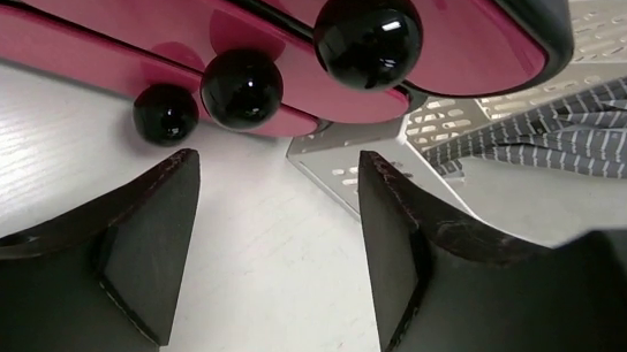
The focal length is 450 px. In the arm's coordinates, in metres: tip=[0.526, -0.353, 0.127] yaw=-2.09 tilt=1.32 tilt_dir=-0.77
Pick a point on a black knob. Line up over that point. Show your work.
Black knob: at (367, 36)
Where the gripper would land: (126, 193)
Offset right in the image ≈ -0.012 m, after correcting for the viewing angle (in raw pixels, the point is right of the landing spot)
Offset up in the image ≈ 0.024 m
Image right, in the arm's axes = (cos(yaw), sin(yaw)) = (cos(-2.09), sin(-2.09)) = (-0.496, -0.868)
Image up, in the arm's axes = (-sin(yaw), cos(yaw)) = (0.868, -0.496)
Move = offset right × image right + offset up × image up = -0.012 × (-0.496, -0.868) + 0.024 × (0.868, -0.496) = (0.027, -0.001) m
New position = tip + move = (0.526, -0.353) + (0.027, -0.001) = (0.553, -0.354) m
Length of the move = √(0.027² + (-0.001)²) = 0.027 m
Lined up already (within 0.02 m)? 0.027 ≥ 0.02, so no
